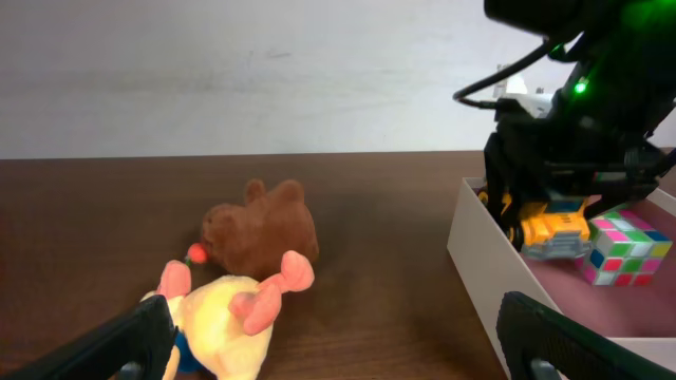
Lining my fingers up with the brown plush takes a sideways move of 8 centimetres left.
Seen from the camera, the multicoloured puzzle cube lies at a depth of 33 centimetres.
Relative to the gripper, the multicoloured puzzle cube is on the right.
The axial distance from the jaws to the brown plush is 20 centimetres.
